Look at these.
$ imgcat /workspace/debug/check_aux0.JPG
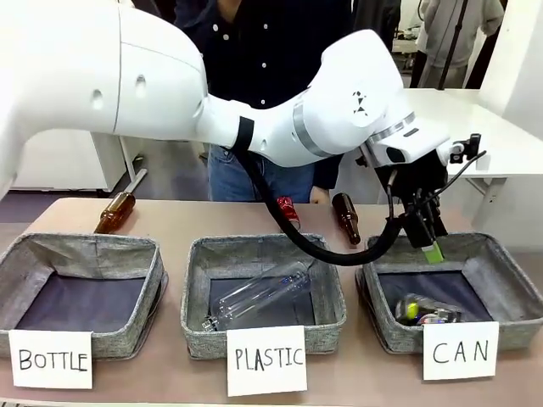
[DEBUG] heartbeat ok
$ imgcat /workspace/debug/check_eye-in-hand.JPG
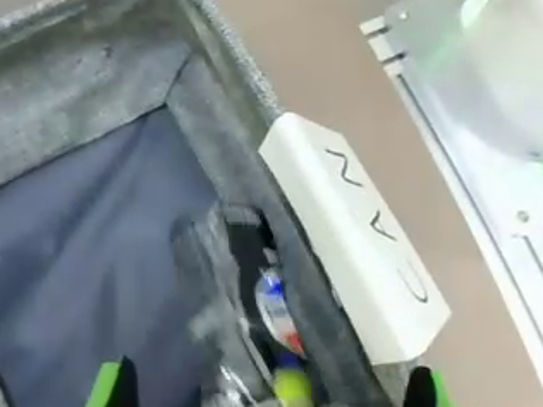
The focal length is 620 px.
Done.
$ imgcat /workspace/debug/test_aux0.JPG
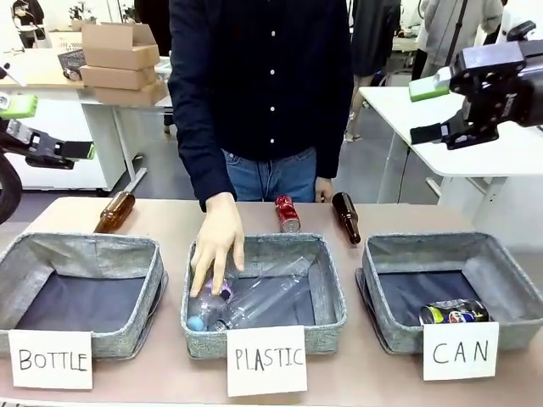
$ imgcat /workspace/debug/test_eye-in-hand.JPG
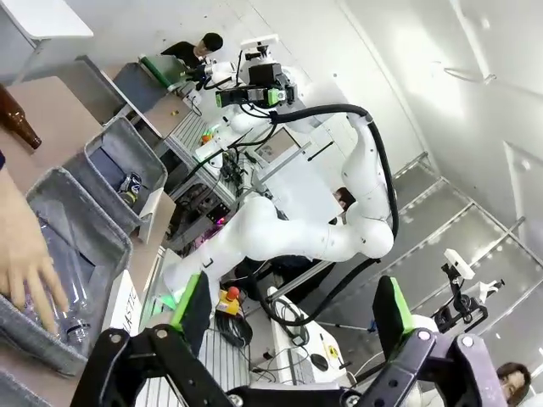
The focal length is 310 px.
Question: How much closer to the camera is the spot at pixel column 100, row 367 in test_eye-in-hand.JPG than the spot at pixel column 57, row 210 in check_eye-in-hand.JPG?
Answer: 0.285 m

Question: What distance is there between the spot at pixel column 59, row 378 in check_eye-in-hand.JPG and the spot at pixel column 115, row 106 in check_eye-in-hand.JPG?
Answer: About 0.165 m

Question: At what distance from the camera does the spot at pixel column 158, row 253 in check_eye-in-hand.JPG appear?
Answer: About 0.364 m

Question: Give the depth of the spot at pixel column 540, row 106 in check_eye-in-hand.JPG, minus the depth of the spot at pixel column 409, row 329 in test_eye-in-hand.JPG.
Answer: 0.275 m

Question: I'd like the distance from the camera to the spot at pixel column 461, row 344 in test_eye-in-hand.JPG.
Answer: About 0.082 m

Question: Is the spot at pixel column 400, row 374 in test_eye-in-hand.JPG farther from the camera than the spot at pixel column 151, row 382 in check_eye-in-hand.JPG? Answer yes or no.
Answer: No

